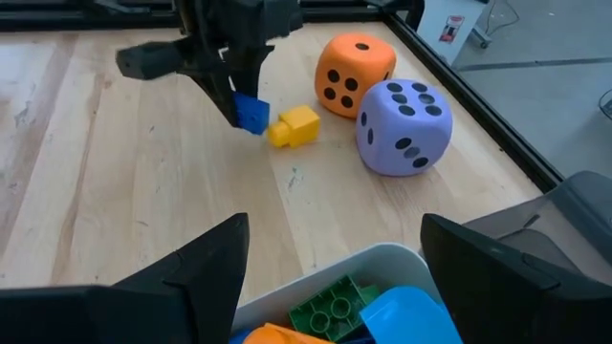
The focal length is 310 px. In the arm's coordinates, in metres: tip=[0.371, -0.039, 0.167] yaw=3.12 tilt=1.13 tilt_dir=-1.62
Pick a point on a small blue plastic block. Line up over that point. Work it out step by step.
Small blue plastic block: pixel (253, 109)
Going straight down, the gripper lands at: (311, 330)
Offset right in the image ≈ -0.062 m
Offset up in the image ≈ 0.211 m
Image right, in the arm's axes = (cos(yaw), sin(yaw)) = (cos(3.12), sin(3.12)) = (-1.000, 0.022)
Image up, in the arm's axes = (-sin(yaw), cos(yaw)) = (-0.022, -1.000)
Move = offset right × image right + offset up × image up = -0.062 × (-1.000, 0.022) + 0.211 × (-0.022, -1.000) = (0.057, -0.212) m
Target = tip + move = (0.371, -0.039) + (0.057, -0.212) = (0.428, -0.251) m
Distance to move = √(0.057² + (-0.212)²) = 0.220 m
Lined up already (within 0.02 m)? 0.220 ≥ 0.02, so no
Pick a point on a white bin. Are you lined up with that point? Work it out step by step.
White bin: pixel (387, 266)
Going straight down, the gripper lands at: (311, 330)
Offset right in the image ≈ 0.051 m
Offset up in the image ≈ 0.039 m
Image right, in the arm's axes = (cos(yaw), sin(yaw)) = (cos(3.12), sin(3.12)) = (-1.000, 0.022)
Image up, in the arm's axes = (-sin(yaw), cos(yaw)) = (-0.022, -1.000)
Move = offset right × image right + offset up × image up = 0.051 × (-1.000, 0.022) + 0.039 × (-0.022, -1.000) = (-0.052, -0.038) m
Target = tip + move = (0.371, -0.039) + (-0.052, -0.038) = (0.319, -0.077) m
Distance to move = √((-0.052)² + (-0.038)²) = 0.064 m
Lined up (within 0.02 m)? 0.064 ≥ 0.02, so no
